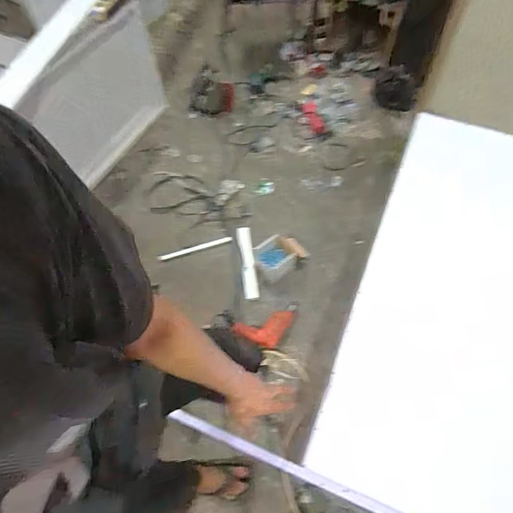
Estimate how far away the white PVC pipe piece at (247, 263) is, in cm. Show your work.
Endpoints: (241, 227), (252, 300)
Real size ≈ 30.3 cm
Size in pixels = √((252 − 241)² + (300 − 227)²) = 74 px
Focal length ≈ 370 px
Depth = focal length × real size ÷ size in pixels = 370 × 30.3 ÷ 74 = 151.5 cm
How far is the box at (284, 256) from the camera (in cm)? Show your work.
Endpoints: (258, 272), (299, 243)
Real size ≈ 20.8 cm
Size in pixels = √((299 − 258)² + (272 − 243)²) = 50 px
Depth = focal length × real size ÷ size in pixels = 370 × 20.8 ÷ 50 = 153.9 cm
